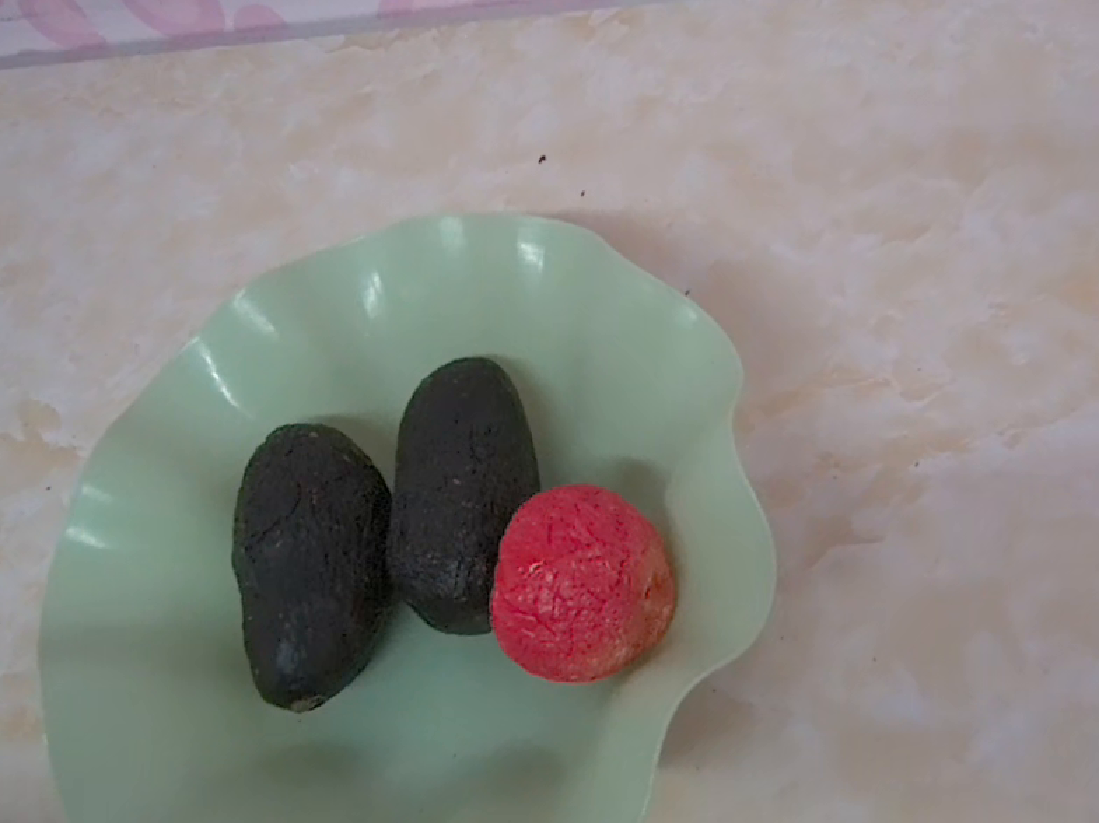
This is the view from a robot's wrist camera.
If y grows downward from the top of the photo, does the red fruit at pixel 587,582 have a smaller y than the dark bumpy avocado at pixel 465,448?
No
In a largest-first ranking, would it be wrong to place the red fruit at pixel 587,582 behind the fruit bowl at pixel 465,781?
No
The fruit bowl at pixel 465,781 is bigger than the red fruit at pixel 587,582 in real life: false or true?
True
